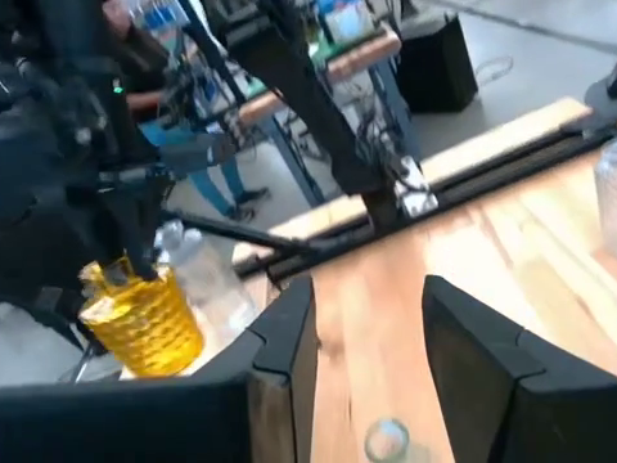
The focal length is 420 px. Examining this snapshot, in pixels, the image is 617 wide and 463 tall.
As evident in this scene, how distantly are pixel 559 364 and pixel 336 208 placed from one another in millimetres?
800

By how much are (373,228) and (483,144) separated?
0.280 meters

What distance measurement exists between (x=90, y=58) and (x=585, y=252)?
54.9cm

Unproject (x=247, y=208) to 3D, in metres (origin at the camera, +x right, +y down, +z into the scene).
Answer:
(-0.431, -0.160, 3.013)

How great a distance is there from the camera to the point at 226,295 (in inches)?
17.74

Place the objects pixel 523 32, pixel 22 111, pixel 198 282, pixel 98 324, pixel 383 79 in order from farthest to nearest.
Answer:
pixel 523 32, pixel 383 79, pixel 198 282, pixel 98 324, pixel 22 111

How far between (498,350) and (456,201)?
65.3 cm

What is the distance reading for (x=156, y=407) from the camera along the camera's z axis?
3.7 cm

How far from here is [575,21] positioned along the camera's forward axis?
9.657 ft

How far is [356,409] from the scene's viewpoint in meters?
0.490

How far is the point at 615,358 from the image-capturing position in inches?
15.46

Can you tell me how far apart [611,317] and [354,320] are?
0.311 meters

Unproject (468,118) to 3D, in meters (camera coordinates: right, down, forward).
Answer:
(1.042, -0.731, 2.669)

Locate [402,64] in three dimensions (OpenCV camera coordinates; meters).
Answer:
(0.662, -1.163, 2.889)

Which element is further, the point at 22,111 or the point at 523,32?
the point at 523,32

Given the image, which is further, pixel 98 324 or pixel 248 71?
pixel 248 71

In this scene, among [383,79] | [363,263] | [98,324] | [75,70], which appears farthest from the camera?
[383,79]

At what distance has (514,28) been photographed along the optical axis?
11.357 feet

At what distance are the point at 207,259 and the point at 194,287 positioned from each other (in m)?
0.031

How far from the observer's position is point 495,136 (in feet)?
2.581

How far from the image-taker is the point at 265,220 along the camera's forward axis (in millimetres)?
2745

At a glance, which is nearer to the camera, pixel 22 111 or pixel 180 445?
pixel 180 445

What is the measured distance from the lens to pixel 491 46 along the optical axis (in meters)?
3.393
